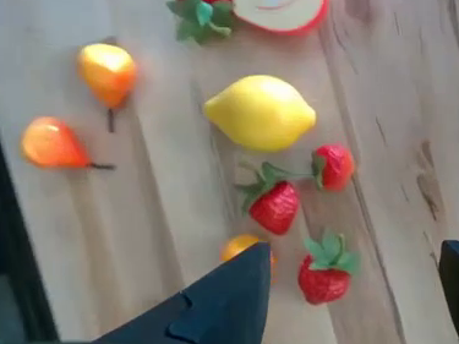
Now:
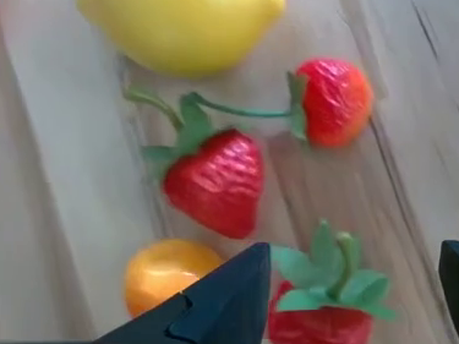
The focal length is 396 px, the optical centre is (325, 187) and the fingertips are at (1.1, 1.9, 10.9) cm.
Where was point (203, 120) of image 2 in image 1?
[272, 177]
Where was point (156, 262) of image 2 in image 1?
[240, 246]
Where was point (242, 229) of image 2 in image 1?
[284, 230]
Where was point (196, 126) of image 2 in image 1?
[269, 180]
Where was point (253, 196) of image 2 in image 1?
[293, 214]
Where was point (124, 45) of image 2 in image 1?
[236, 136]
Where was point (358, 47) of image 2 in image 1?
[347, 138]
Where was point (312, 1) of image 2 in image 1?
[324, 109]
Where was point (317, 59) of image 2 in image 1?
[328, 146]
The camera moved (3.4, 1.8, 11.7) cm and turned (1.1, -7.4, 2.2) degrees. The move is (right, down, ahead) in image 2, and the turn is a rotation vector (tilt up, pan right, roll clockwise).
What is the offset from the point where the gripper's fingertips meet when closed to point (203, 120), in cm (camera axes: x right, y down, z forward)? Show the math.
Match in image 1: (272, 177)
Lens distortion: small
Without the rotation = (272, 177) rotated by (-1.1, 7.4, -2.2) degrees = (323, 186)
Shift in x = 323 - 203 = 120 px
Pixels from centre = 323 - 325 = -2 px
Depth = (focal length × move right - pixels from centre × move ahead) / shift = (396 × 3.4 - (-2) × 11.7) / 120 = (1346.4 - (-23.4)) / 120 = 1369.8 / 120 = 11.4 cm
Right of the camera = (x - centre x) × depth / focal length = (203 - 325) × 11.4 / 396 = -3.5 cm
Down from the camera = (y - centre y) × depth / focal length = (120 - 187) × 11.4 / 396 = -1.9 cm
From the fingertips = (right, down, depth) - fingertips = (-3.5, -1.9, 11.4) - (1.1, 1.9, 10.9) = (-4.6, -3.8, 0.5) cm
Would closing now pinch that exact spot? no
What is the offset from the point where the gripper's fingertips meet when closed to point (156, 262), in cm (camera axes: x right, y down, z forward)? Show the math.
Match in image 1: (240, 246)
Lens distortion: small
Without the rotation = (240, 246) rotated by (-1.1, 7.4, -2.2) degrees = (295, 255)
Shift in x = 295 - 156 = 139 px
Pixels from centre = 295 - 325 = -30 px
Depth = (focal length × move right - pixels from centre × move ahead) / shift = (396 × 3.4 - (-30) × 11.7) / 139 = (1346.4 - (-351)) / 139 = 1697.4 / 139 = 12.2 cm
Right of the camera = (x - centre x) × depth / focal length = (156 - 325) × 12.2 / 396 = -5.2 cm
Down from the camera = (y - centre y) × depth / focal length = (262 - 187) × 12.2 / 396 = 2.3 cm
From the fingertips = (right, down, depth) - fingertips = (-5.2, 2.3, 12.2) - (1.1, 1.9, 10.9) = (-6.3, 0.4, 1.3) cm
Would closing now pinch that exact spot? no
